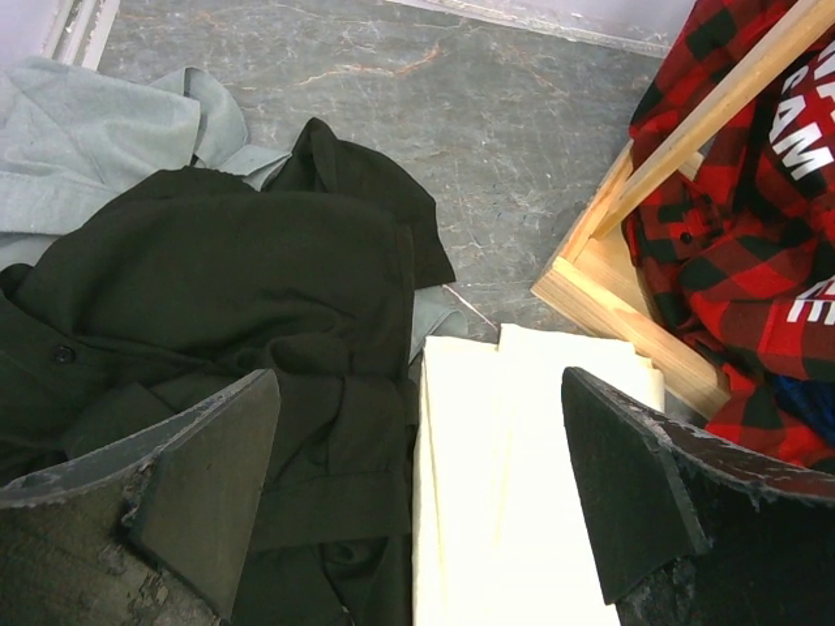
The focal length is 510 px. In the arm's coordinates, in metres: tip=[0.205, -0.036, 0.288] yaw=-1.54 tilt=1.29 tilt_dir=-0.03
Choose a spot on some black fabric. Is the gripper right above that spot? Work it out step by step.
Black fabric: pixel (201, 281)
Going straight down, the gripper lands at: (359, 461)
Error right in the image ≈ -0.115 m
Error up in the image ≈ 0.119 m
Image right, in the arm's axes = (cos(yaw), sin(yaw)) = (cos(-1.54), sin(-1.54)) = (0.031, -1.000)
Image up, in the arm's axes = (-sin(yaw), cos(yaw)) = (1.000, 0.031)
Move = error right · image right + error up · image up = -0.115 · (0.031, -1.000) + 0.119 · (1.000, 0.031) = (0.115, 0.119) m
Target = tip + move = (0.205, -0.036) + (0.115, 0.119) = (0.320, 0.083) m
Length of the move = √(0.115² + 0.119²) = 0.165 m
Lined up (within 0.02 m)? 0.165 ≥ 0.02, so no
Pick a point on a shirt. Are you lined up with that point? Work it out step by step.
Shirt: pixel (732, 247)
Going straight down, the gripper lands at: (359, 461)
Error right in the image ≈ 0.311 m
Error up in the image ≈ 0.181 m
Image right, in the arm's axes = (cos(yaw), sin(yaw)) = (cos(-1.54), sin(-1.54)) = (0.031, -1.000)
Image up, in the arm's axes = (-sin(yaw), cos(yaw)) = (1.000, 0.031)
Move = error right · image right + error up · image up = 0.311 · (0.031, -1.000) + 0.181 · (1.000, 0.031) = (0.191, -0.305) m
Target = tip + move = (0.205, -0.036) + (0.191, -0.305) = (0.396, -0.341) m
Length of the move = √(0.191² + (-0.305)²) = 0.360 m
Lined up (within 0.02 m)? 0.360 ≥ 0.02, so no
